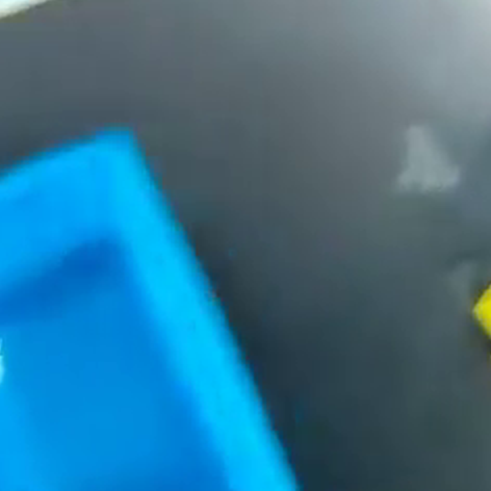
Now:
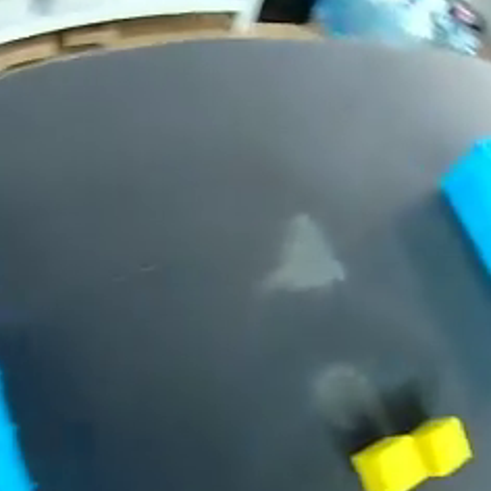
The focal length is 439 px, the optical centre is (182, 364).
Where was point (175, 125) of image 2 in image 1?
[280, 38]
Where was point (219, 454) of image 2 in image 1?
[384, 347]
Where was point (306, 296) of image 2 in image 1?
[434, 196]
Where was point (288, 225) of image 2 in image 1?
[404, 132]
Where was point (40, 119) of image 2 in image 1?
[140, 31]
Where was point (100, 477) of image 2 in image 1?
[273, 378]
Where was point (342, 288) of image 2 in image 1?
[460, 191]
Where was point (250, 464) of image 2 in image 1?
[412, 357]
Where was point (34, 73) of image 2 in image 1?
out of view
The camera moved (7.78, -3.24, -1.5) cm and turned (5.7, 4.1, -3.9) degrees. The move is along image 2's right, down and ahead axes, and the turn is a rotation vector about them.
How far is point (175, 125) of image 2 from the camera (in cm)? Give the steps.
Same point in image 1: (280, 38)
Lens distortion: too large to triangulate
Depth by eye ~ 30.9 cm
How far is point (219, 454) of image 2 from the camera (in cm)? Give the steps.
Same point in image 1: (384, 347)
Lens distortion: too large to triangulate
Depth by eye ~ 25.7 cm
